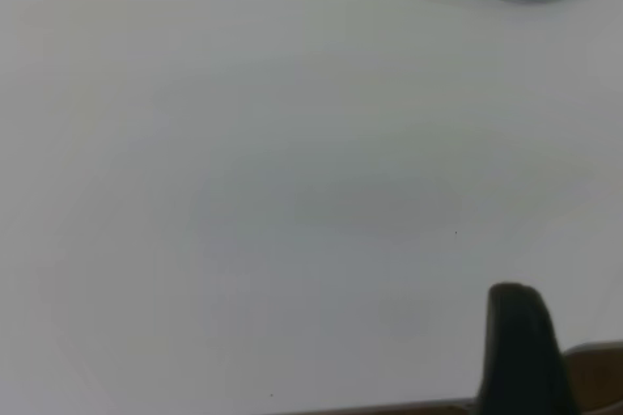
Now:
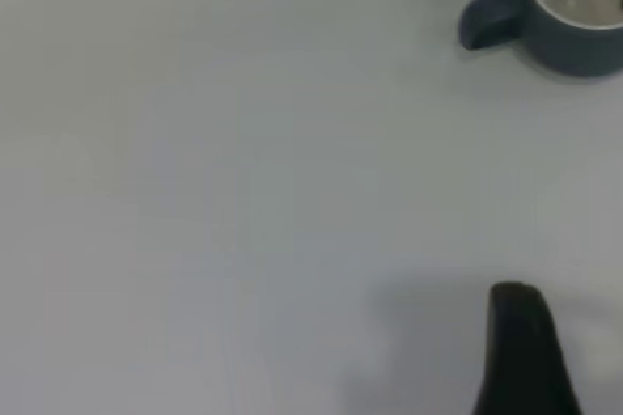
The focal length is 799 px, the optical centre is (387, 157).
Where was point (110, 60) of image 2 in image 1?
out of view
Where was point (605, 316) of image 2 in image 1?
[484, 180]
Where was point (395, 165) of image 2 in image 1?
[334, 23]
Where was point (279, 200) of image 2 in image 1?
[220, 26]
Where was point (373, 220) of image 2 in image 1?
[299, 60]
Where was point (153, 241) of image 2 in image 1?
[92, 32]
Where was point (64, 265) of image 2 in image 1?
[1, 32]
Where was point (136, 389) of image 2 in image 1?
[24, 148]
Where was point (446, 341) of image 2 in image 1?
[334, 170]
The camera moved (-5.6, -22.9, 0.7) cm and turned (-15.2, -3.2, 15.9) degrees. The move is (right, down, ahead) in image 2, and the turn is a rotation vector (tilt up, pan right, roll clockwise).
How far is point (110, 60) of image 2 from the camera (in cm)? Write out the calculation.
Same point in image 1: out of view, so can't triangulate
Estimated depth ≈ 54.9 cm
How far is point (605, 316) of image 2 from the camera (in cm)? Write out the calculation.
Same point in image 1: (484, 180)
Lens distortion: small
With the camera's turn undone = (484, 180) rotated by (15.2, 3.2, -15.9) degrees = (506, -69)
Parallax in y = -69 - 316 = -385 px
Pixels from centre = -69 - 157 = -226 px
Depth = (focal length · move down - pixels from centre · move ahead) / parallax = (799 · (-22.9) - (-226) · 0.7) / (-385) = (-18297.1 - (-158.2)) / (-385) = -18138.9 / (-385) = 47.1 cm
